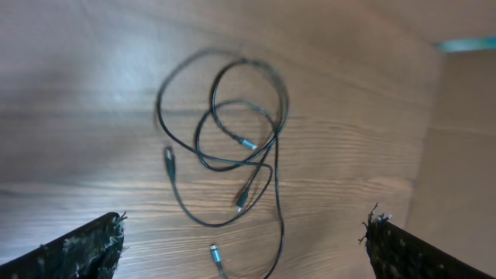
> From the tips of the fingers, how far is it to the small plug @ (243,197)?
32.0 cm.
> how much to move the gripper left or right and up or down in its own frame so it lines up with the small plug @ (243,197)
0.8 cm left, 19.2 cm down.
